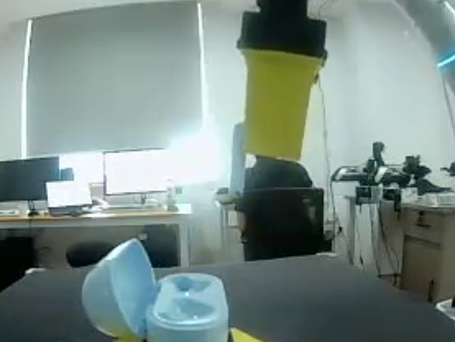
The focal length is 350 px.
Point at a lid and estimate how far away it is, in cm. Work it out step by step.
Position in the image: (122, 283)
Endpoints: (119, 245), (119, 336)
Size in pixels = 336 - 245 = 91 px
Actual size ≈ 3.0 cm
Distance = focal length × actual size / size in pixels = 350 × 3.0 / 91 = 11.5 cm
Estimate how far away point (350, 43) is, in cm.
267.3
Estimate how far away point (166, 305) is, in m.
0.107
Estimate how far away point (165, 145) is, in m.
2.737
